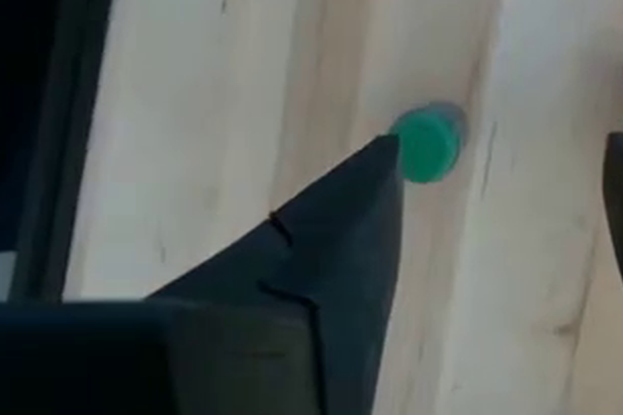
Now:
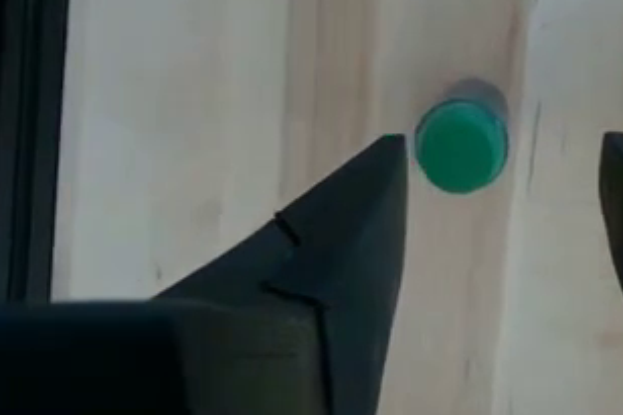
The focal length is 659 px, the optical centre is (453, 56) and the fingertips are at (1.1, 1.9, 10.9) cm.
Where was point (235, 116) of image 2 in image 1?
[241, 121]
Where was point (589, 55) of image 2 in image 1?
[539, 87]
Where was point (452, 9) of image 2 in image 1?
[428, 42]
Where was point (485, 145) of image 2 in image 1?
[441, 143]
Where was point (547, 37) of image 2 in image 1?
[505, 70]
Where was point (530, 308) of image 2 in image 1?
[478, 300]
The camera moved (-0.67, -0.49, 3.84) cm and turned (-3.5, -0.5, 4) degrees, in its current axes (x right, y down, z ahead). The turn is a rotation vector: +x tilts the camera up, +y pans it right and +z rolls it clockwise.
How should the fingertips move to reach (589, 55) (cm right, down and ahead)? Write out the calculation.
Same point in image 1: (539, 87)
Lens distortion: small
Without the rotation = (539, 87) rotated by (3.5, 0.5, -4) degrees = (545, 40)
Shift in x = 545 - 589 = -44 px
Pixels from centre = 545 - 453 = 92 px
Depth = (focal length * move right - pixels from centre * move ahead) / shift = (659 * (-0.67) - 92 * 3.84) / (-44) = (-441.53 - 353.28) / (-44) = -794.81 / (-44) = 18.1 cm
Right of the camera = (x - centre x) * depth / focal length = (589 - 453) * 18.1 / 659 = 3.7 cm
Down from the camera = (y - centre y) * depth / focal length = (55 - 56) * 18.1 / 659 = 0.0 cm
Offset = (right, down, depth) - fingertips = (3.7, 0.0, 18.1) - (1.1, 1.9, 10.9) = (2.6, -1.9, 7.2) cm
Between the fingers? no
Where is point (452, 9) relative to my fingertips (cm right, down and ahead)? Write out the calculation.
Same point in image 1: (428, 42)
Lens distortion: small, but the point shifts too little to triangulate reliably
Estimated depth ≈ 18.6 cm
Right of the camera = (x - centre x) * depth / focal length = (452 - 453) * 18.6 / 659 = 0.0 cm
Down from the camera = (y - centre y) * depth / focal length = (9 - 56) * 18.6 / 659 = -1.3 cm
Offset = (right, down, depth) - fingertips = (0.0, -1.3, 18.6) - (1.1, 1.9, 10.9) = (-1.1, -3.2, 7.7) cm
Between the fingers? no
